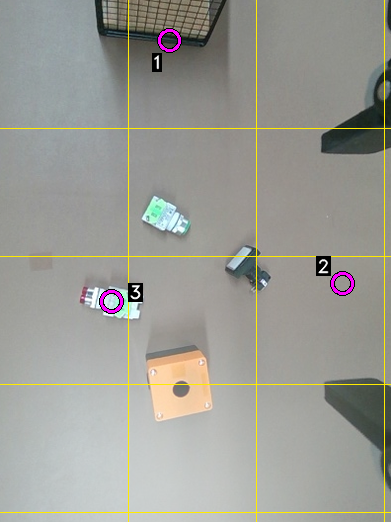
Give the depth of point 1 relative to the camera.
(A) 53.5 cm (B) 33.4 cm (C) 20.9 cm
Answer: (A)
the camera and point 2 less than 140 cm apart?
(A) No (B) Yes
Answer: (B)
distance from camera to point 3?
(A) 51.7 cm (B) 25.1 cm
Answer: (A)
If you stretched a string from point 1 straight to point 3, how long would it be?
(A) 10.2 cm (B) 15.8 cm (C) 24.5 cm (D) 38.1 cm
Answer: (D)
